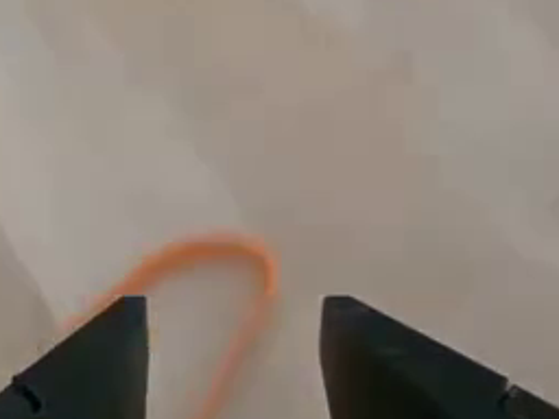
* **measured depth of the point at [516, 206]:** 0.17 metres
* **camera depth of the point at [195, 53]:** 0.17 metres
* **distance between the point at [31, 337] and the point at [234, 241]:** 0.05 metres
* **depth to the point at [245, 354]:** 0.14 metres
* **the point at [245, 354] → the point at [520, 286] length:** 0.06 metres
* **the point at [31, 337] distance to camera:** 0.13 metres
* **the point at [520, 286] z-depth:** 0.16 metres
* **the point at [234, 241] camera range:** 0.15 metres
